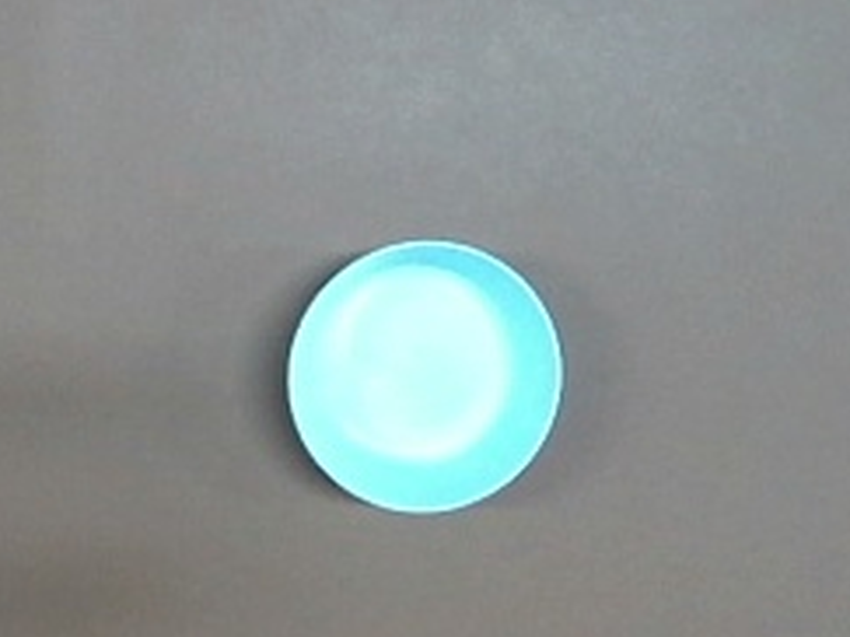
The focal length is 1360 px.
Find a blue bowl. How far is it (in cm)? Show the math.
Location: (425, 383)
Opposite edges: (285, 378), (561, 378)
Size in pixels = 561 - 285 = 276 px
Real size ≈ 12.5 cm
Distance from the camera = focal length × real size / size in pixels = 1360 × 12.5 / 276 = 61.6 cm
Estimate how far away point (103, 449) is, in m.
0.65
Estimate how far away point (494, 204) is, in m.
0.62
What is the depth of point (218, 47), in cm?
60.9
